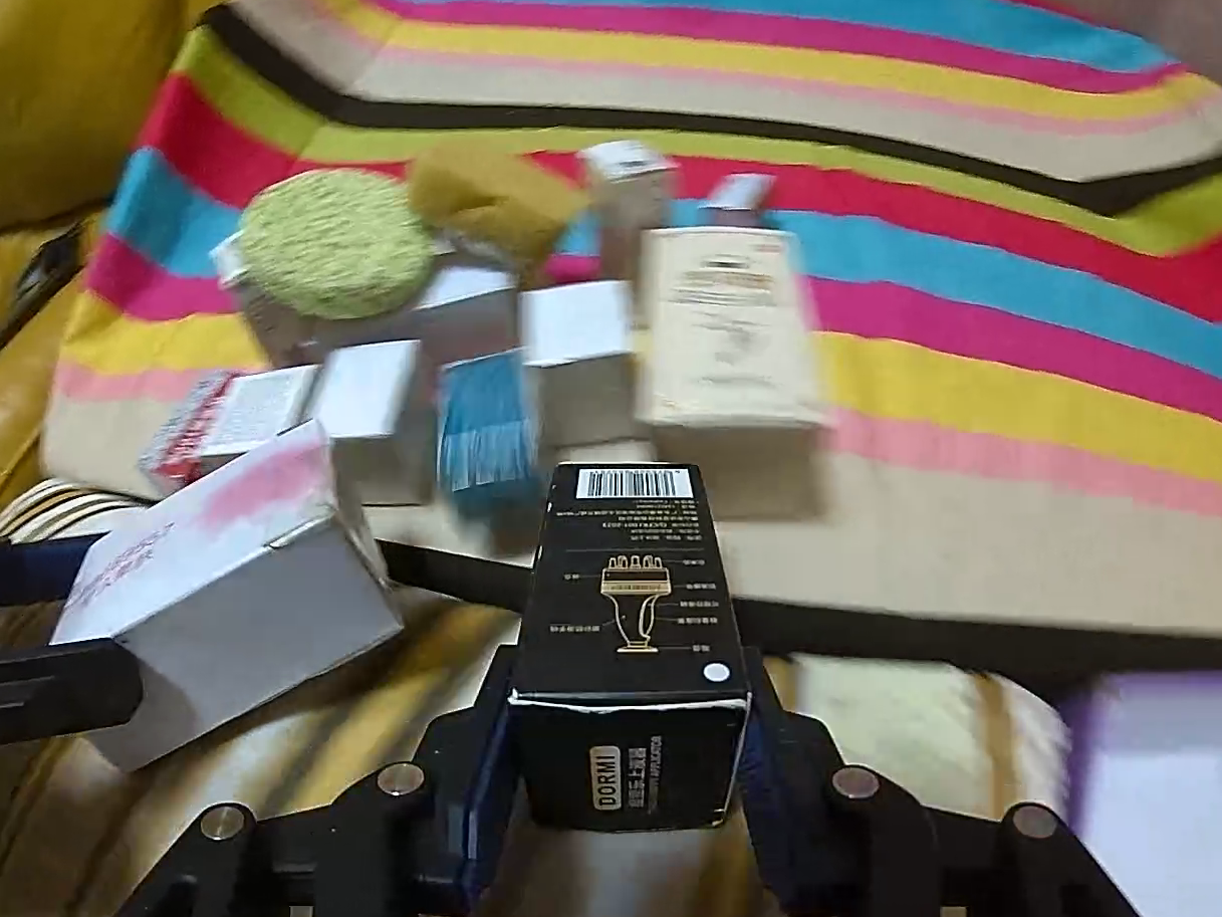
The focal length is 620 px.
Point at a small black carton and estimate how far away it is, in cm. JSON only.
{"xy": [632, 696], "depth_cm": 9.0}
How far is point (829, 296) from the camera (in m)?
0.26
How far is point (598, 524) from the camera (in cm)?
12.7
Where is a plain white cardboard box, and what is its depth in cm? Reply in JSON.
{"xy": [241, 588], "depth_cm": 10.5}
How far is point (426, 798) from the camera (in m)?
0.07
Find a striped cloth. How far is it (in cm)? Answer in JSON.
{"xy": [1083, 293], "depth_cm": 27.0}
